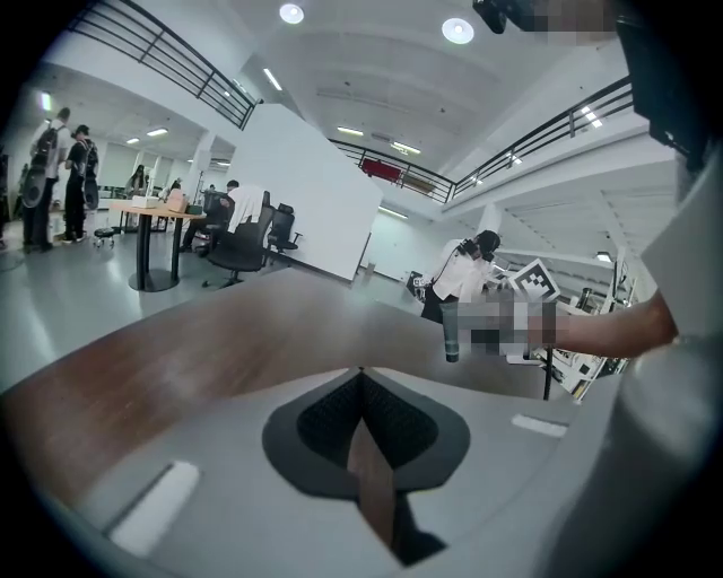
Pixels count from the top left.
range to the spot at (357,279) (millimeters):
4254
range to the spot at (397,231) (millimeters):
5476
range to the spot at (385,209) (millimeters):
5310
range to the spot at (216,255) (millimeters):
1264
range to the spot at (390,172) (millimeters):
4439
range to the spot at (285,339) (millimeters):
251
